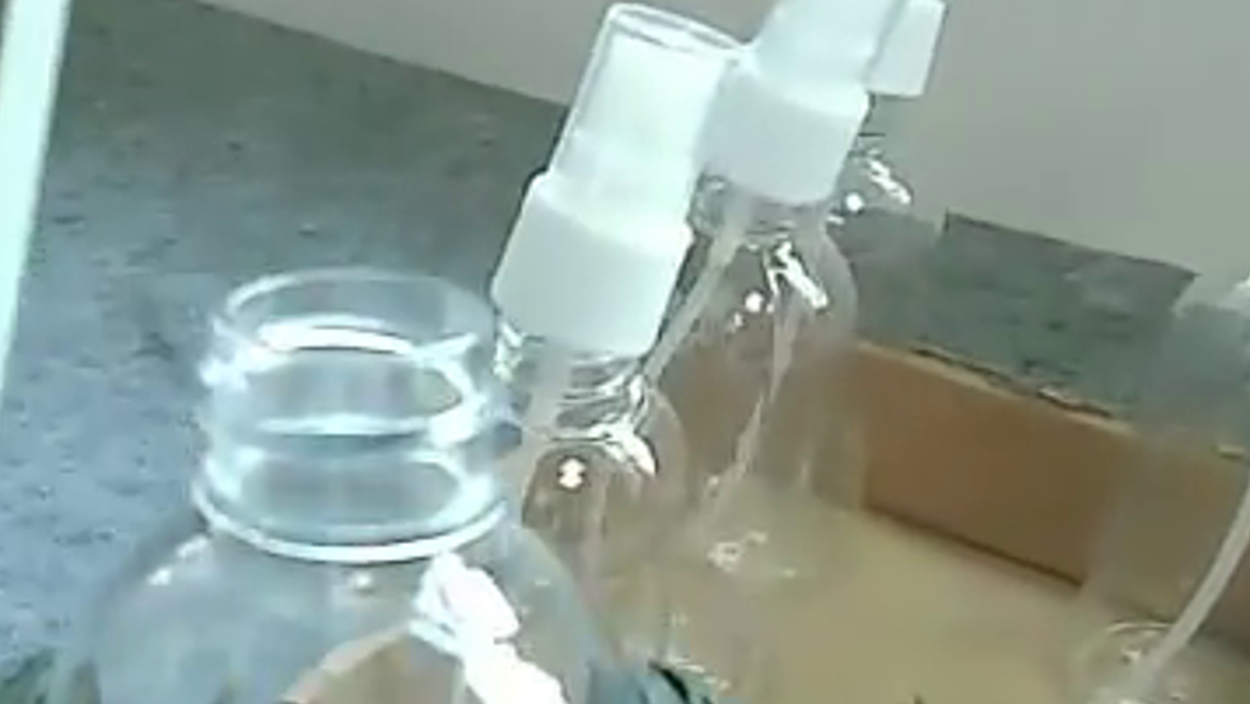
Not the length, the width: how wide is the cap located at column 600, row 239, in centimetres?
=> 1.8cm
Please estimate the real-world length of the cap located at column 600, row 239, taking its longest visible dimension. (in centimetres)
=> 4.3cm
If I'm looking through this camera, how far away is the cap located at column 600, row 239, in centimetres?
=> 19.6cm
